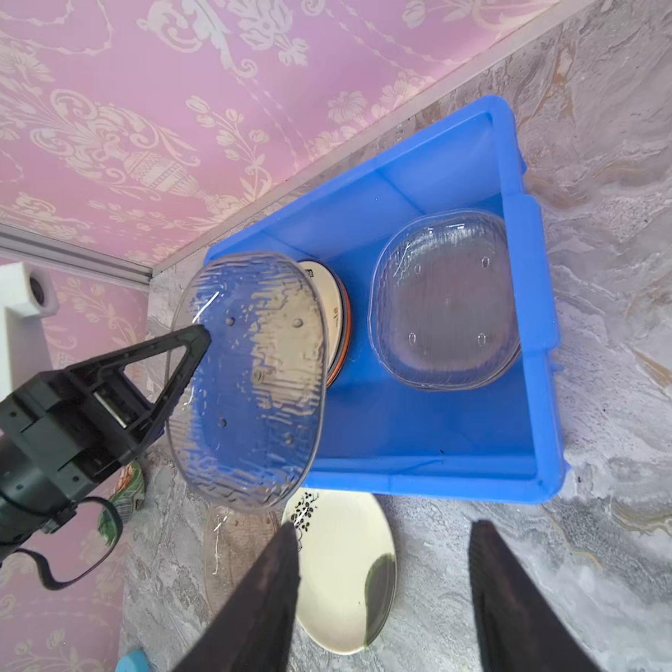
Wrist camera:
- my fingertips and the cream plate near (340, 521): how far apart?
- I estimate 0.326 metres.
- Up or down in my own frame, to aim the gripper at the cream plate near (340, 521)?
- You'd move down.
